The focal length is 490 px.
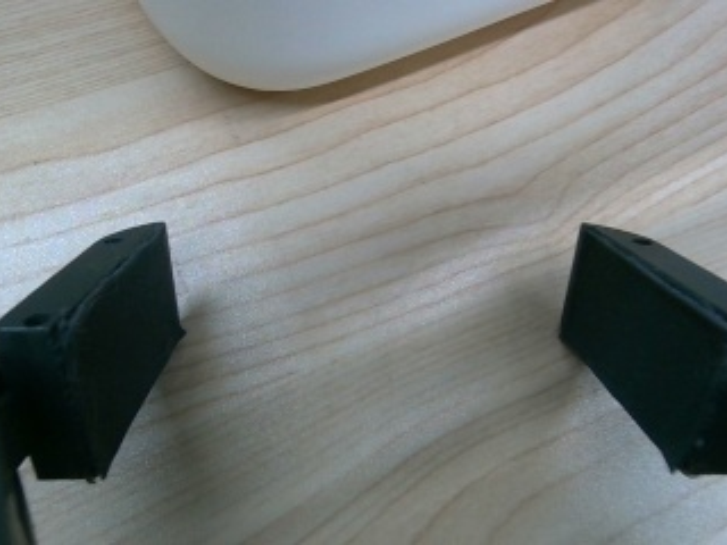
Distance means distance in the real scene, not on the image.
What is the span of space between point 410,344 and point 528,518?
0.130 feet

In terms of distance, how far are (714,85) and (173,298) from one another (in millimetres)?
156

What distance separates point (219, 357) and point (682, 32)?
0.162m

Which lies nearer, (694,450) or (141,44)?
(694,450)

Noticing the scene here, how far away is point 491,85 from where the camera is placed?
0.137 meters

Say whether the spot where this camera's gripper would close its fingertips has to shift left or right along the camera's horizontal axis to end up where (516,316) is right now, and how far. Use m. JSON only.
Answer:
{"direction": "right", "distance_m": 0.033}

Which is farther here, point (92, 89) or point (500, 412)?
point (92, 89)

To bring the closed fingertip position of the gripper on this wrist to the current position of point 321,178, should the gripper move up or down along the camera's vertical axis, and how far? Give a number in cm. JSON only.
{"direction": "up", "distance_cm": 1.9}

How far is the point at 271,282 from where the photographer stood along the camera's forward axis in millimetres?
109

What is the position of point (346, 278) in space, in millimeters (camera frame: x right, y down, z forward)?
(-4, 1, 111)

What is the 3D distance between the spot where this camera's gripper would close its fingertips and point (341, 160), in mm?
29

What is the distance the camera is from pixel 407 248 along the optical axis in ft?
0.377

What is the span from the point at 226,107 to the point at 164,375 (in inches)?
2.77

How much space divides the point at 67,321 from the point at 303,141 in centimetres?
7.8

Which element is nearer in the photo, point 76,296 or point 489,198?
point 76,296

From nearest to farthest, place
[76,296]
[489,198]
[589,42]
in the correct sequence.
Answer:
[76,296] < [489,198] < [589,42]

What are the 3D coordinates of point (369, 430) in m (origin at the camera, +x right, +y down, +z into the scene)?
(0.001, 0.031, 0.098)

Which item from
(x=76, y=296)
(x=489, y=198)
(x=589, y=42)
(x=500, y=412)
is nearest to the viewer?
(x=76, y=296)

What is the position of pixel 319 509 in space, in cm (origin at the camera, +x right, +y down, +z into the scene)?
(-0.8, 4.4, 9.1)

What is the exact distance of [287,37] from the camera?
11.6 centimetres

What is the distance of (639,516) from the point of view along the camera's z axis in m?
0.095

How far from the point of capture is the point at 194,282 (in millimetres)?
108

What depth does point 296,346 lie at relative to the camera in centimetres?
10.4

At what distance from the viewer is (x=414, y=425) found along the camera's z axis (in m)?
0.099

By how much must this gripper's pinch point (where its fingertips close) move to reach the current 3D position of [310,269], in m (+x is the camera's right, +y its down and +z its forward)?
(-0.012, 0.004, 0.003)

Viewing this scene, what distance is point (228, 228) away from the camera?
11.3cm

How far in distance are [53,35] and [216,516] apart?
0.134 metres
